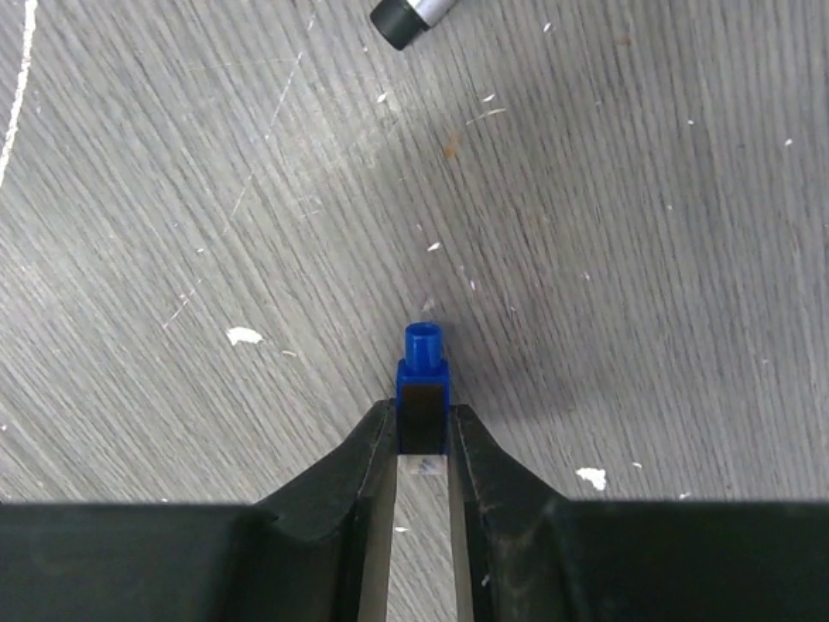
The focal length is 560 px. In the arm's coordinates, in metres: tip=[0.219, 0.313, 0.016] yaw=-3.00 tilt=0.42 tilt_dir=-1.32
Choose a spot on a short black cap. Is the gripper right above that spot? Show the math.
Short black cap: pixel (401, 21)
Going straight down, the gripper lands at: (422, 412)
Offset right in the image ≈ -0.002 m
Offset up in the image ≈ 0.091 m
Image right, in the arm's axes = (cos(yaw), sin(yaw)) = (cos(-3.00), sin(-3.00)) = (-0.990, -0.141)
Image up, in the arm's axes = (-sin(yaw), cos(yaw)) = (0.141, -0.990)
Move = offset right * image right + offset up * image up = -0.002 * (-0.990, -0.141) + 0.091 * (0.141, -0.990) = (0.015, -0.090) m
Goal = tip + move = (0.219, 0.313) + (0.015, -0.090) = (0.234, 0.223) m
Length of the move = sqrt(0.015^2 + (-0.090)^2) = 0.091 m
Lined up (within 0.02 m)? 0.091 >= 0.02, so no
